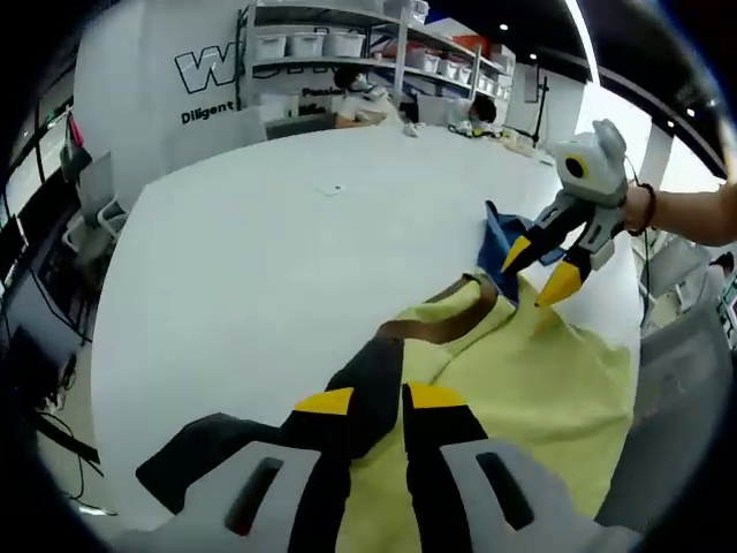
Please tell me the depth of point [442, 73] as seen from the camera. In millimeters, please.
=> Looks like 2200mm.
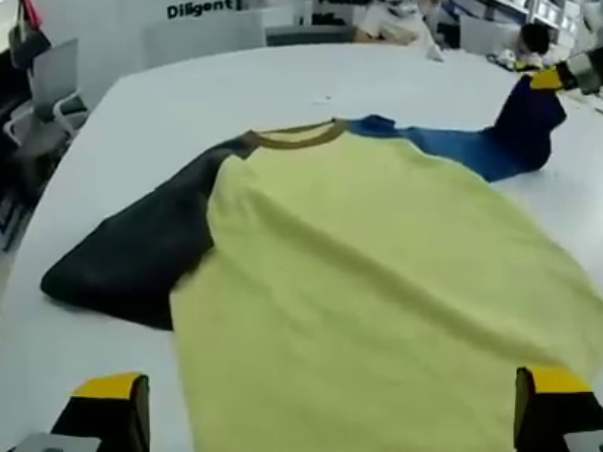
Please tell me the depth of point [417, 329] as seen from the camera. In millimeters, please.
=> Looks like 193mm.
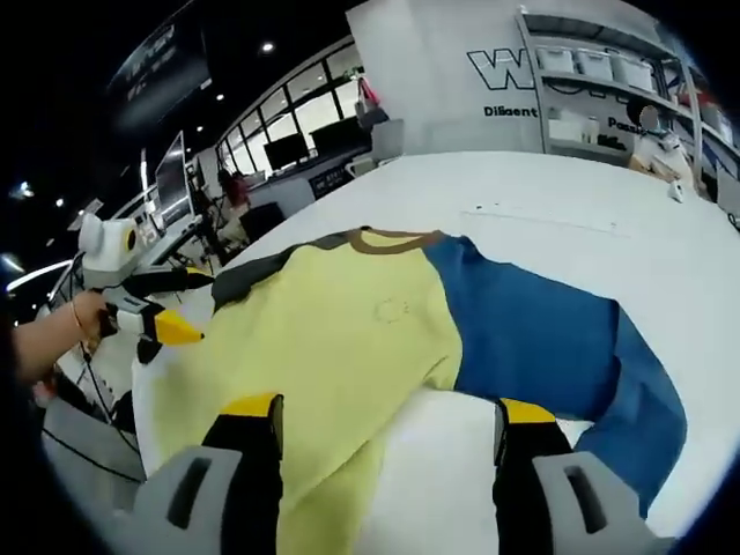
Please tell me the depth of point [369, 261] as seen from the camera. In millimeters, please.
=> Looks like 301mm.
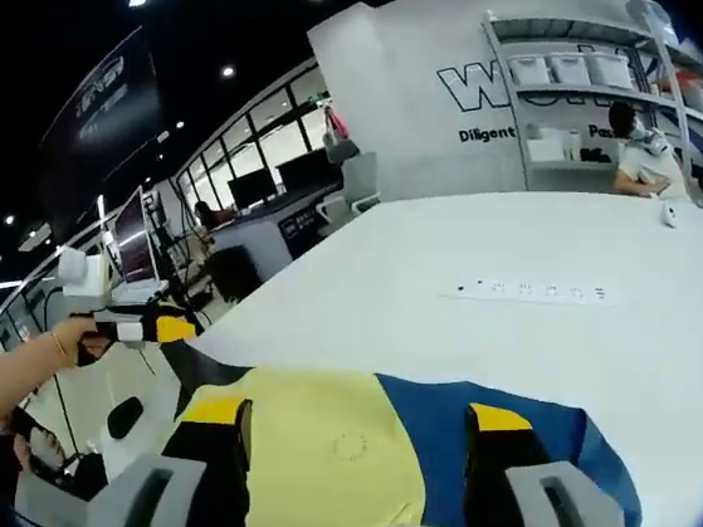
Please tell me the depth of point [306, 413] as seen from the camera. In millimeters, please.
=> Looks like 257mm.
